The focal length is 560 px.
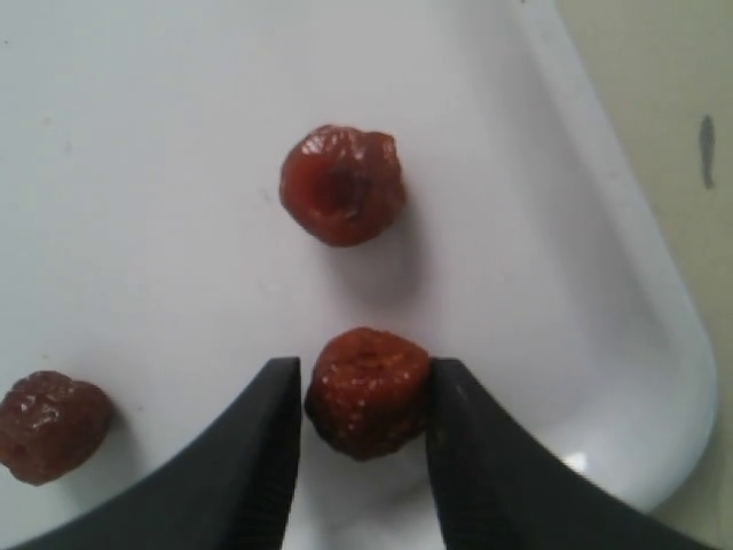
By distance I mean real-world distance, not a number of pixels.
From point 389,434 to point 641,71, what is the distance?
8.9cm

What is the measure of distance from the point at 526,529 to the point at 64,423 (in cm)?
10.5

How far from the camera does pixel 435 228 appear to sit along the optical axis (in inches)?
4.89

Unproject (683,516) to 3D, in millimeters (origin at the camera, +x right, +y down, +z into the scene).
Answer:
(69, 58, 124)

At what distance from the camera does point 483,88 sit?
119 millimetres

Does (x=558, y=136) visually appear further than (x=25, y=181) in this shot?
No

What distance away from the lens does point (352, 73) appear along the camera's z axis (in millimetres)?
123

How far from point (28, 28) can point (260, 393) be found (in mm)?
105

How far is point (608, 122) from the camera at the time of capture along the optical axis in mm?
115

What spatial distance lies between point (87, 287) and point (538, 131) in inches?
4.39

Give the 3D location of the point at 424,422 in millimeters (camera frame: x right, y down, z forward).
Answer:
(12, 35, 115)

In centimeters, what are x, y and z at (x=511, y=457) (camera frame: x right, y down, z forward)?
(2.1, 2.9, 8.0)

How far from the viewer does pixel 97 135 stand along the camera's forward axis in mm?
134

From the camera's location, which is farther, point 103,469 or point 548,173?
point 103,469

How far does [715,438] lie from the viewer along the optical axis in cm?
12.2

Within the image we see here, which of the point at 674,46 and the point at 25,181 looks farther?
the point at 25,181

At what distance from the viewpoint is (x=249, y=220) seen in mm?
130

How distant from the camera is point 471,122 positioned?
0.12 metres

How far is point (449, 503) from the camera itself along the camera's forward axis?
10.3 cm

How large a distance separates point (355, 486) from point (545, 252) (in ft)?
0.23
